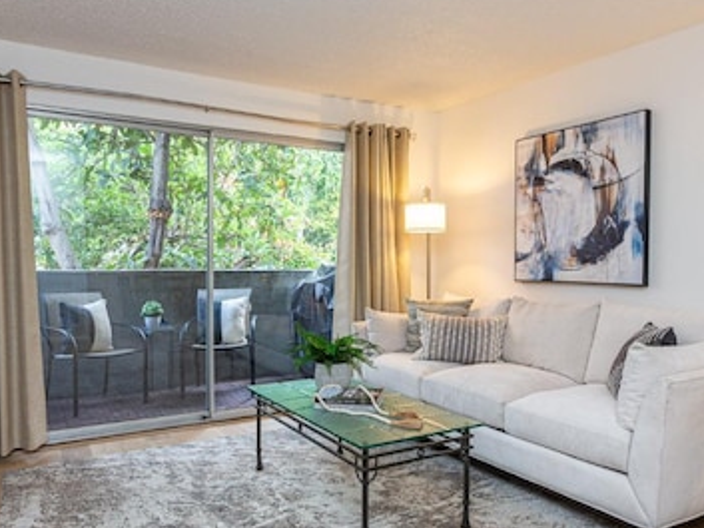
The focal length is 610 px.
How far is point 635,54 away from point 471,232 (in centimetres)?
174

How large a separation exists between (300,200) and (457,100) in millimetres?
1472

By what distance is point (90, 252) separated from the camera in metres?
3.90

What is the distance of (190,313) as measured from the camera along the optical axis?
4.22 metres

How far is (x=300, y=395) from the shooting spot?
122 inches

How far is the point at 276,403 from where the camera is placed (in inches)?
118

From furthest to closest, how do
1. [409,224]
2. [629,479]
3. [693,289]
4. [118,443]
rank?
1. [409,224]
2. [118,443]
3. [693,289]
4. [629,479]

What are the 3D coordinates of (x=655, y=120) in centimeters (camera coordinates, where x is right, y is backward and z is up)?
(171, -339, 81)

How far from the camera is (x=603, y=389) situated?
305 cm

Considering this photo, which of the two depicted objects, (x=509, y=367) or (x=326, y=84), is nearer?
(x=509, y=367)

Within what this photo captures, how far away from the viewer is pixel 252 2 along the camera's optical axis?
9.82ft

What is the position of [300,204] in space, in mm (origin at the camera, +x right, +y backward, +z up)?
(-391, -4652, 456)

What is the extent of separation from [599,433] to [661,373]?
35cm

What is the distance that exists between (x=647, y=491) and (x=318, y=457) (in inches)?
69.6

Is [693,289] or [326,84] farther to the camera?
[326,84]

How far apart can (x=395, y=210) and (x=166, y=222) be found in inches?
69.8

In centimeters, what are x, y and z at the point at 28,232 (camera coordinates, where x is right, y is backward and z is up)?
(-187, -359, 18)

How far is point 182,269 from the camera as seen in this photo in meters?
4.19

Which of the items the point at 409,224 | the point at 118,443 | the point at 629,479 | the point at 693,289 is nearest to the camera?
the point at 629,479

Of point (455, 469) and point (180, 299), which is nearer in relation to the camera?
point (455, 469)

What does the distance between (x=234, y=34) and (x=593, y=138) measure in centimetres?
220

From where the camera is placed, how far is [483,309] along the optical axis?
420 centimetres

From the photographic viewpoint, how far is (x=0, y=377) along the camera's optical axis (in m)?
3.49
